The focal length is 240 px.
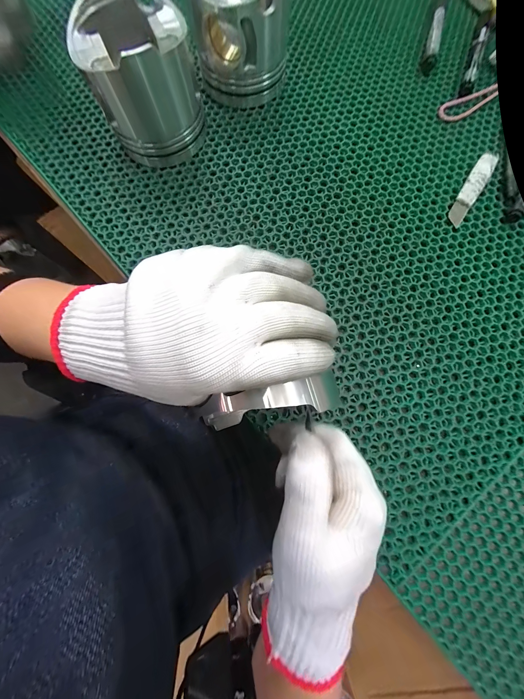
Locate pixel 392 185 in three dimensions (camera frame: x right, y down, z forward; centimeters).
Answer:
(16.0, -20.1, 29.3)

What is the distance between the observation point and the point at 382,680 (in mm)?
643

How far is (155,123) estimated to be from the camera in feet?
0.88

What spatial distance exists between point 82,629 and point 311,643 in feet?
0.37

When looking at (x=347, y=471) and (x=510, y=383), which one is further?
(x=510, y=383)

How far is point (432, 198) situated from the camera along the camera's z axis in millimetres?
290

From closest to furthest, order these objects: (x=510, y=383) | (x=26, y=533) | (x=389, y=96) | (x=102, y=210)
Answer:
1. (x=26, y=533)
2. (x=510, y=383)
3. (x=102, y=210)
4. (x=389, y=96)

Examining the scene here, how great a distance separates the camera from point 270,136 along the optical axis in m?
0.31

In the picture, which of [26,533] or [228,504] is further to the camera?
[228,504]

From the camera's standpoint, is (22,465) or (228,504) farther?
(228,504)

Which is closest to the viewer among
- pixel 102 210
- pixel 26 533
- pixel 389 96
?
pixel 26 533

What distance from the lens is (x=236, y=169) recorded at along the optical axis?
0.972 ft

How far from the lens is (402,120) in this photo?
1.016 ft

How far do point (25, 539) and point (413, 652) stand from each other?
1011 millimetres

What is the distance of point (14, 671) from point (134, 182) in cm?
39.5

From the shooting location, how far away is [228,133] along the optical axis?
306 mm

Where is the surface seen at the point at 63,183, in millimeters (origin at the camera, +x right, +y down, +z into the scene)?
(-245, -204, 292)

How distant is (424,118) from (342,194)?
160mm

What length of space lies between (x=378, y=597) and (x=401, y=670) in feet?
0.46

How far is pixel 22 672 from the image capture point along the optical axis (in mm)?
96

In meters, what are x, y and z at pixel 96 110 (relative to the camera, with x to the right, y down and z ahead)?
(-0.220, -0.316, 0.313)

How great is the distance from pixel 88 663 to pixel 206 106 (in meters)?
0.51

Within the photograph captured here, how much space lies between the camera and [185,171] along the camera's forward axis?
0.30m
